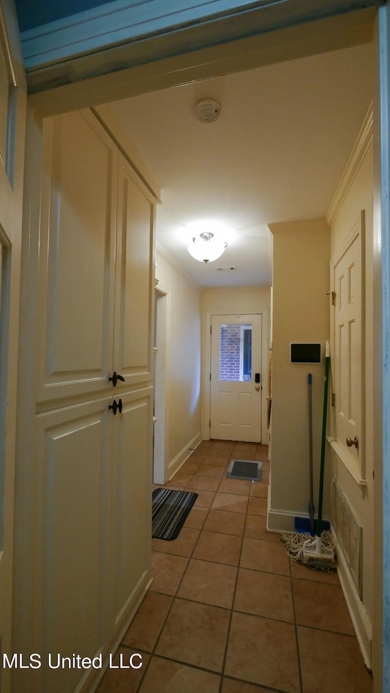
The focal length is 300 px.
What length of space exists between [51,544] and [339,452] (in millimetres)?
1685

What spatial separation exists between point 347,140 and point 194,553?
2.61 meters

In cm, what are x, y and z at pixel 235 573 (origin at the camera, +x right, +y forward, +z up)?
(25, 185, -142)

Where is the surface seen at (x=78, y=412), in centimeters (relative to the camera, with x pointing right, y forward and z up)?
(-41, 105, -23)

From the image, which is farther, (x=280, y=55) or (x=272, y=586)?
(x=272, y=586)

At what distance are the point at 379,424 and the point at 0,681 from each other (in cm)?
84

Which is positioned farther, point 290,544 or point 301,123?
point 290,544

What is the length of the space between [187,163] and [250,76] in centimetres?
59

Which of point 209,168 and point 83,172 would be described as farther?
point 209,168

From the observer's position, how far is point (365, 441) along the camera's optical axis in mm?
1414

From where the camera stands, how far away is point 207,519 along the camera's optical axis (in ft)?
8.03

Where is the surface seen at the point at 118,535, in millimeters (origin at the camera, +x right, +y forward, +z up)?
(-348, 1353, -862)

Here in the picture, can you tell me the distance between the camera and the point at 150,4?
1.86 ft

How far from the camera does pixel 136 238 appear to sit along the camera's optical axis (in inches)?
60.2

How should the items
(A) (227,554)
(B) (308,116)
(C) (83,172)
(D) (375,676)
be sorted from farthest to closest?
1. (A) (227,554)
2. (B) (308,116)
3. (C) (83,172)
4. (D) (375,676)

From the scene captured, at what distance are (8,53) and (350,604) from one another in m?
2.53

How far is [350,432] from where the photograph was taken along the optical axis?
1686 millimetres

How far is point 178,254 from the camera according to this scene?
306cm

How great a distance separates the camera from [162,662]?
4.28 feet

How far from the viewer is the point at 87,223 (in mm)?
1107

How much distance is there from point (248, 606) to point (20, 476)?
157 centimetres

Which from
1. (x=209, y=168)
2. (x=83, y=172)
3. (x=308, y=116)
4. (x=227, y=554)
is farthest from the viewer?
(x=227, y=554)

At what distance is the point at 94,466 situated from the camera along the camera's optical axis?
45.6 inches
